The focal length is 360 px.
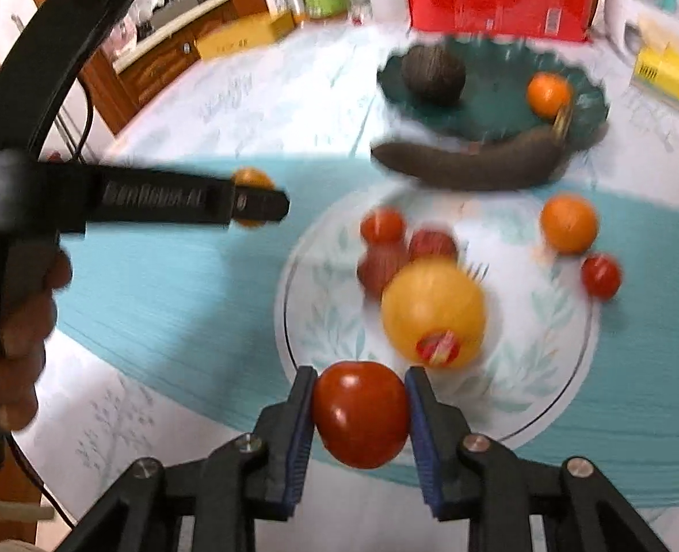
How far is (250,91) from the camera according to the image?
1.391 ft

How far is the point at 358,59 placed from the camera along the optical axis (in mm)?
409

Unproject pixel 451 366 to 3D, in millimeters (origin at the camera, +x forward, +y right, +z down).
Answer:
(155, 53, 43)

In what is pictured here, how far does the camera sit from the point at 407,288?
15.9cm

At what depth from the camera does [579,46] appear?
35.7 centimetres

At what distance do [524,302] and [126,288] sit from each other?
0.31m

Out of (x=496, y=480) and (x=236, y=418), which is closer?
(x=496, y=480)

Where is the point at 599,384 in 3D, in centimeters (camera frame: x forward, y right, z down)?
(14.7, 14.2, 5.9)

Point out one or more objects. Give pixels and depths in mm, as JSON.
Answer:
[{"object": "red sticker", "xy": [438, 349], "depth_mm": 148}, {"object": "little red tomato", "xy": [601, 276], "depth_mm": 160}, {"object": "orange mandarin", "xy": [569, 224], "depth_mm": 173}, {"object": "dark green wavy dish", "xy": [498, 116], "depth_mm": 275}, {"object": "small tomato", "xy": [382, 227], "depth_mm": 212}]

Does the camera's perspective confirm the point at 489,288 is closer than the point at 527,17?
Yes

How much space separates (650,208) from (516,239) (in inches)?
5.28

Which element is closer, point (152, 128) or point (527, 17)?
point (527, 17)

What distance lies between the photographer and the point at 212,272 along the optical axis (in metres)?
0.25

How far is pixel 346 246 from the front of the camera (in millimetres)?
237

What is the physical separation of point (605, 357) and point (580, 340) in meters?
0.02

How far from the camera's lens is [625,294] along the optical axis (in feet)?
0.55

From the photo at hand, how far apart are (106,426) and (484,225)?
0.31m

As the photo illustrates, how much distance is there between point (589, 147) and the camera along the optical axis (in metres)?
0.24
